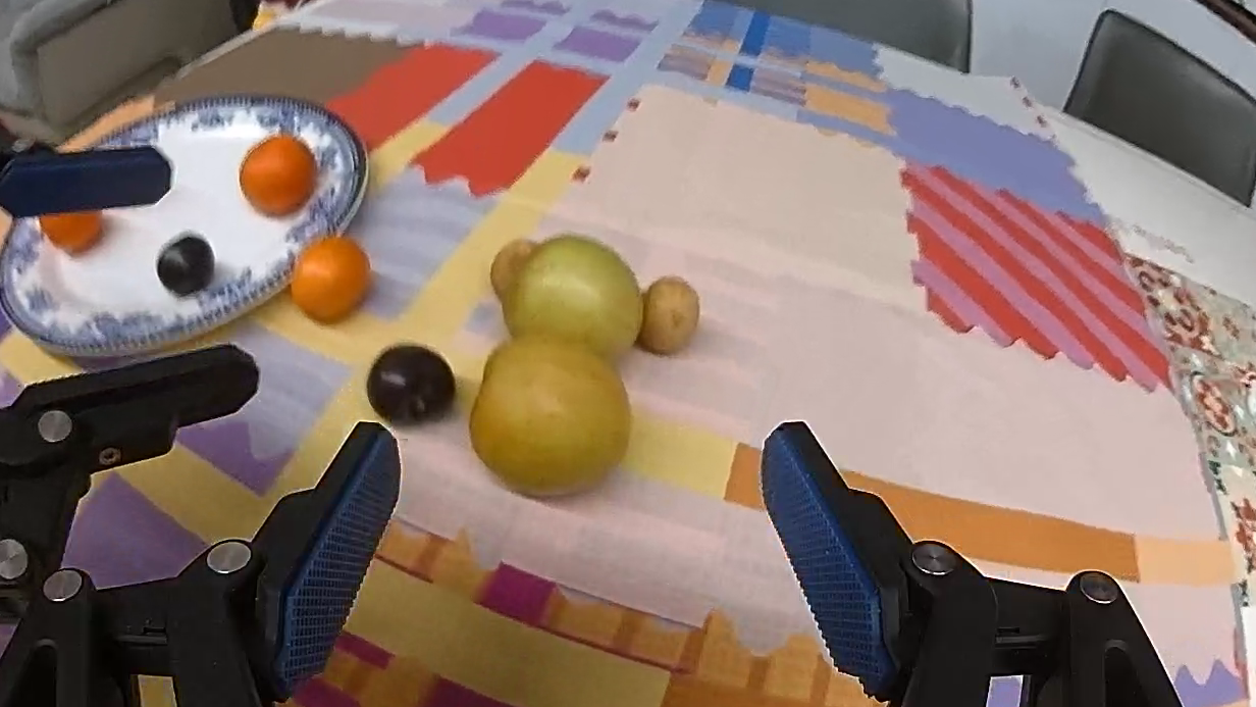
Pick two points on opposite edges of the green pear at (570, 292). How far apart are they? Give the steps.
Real size ≈ 4.5 cm
Endpoints: (514, 278), (643, 311)
Size in the image = √((643 - 514)² + (311 - 278)²) = 133 px
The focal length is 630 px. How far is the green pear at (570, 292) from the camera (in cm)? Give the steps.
Depth = focal length × real size / size in the image = 630 × 4.5 / 133 = 21.3 cm
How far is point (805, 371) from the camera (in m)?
0.239
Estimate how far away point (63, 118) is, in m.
1.355
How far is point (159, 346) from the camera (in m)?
0.204
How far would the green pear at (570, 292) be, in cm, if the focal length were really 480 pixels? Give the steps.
Depth = focal length × real size / size in the image = 480 × 4.5 / 133 = 16.2 cm
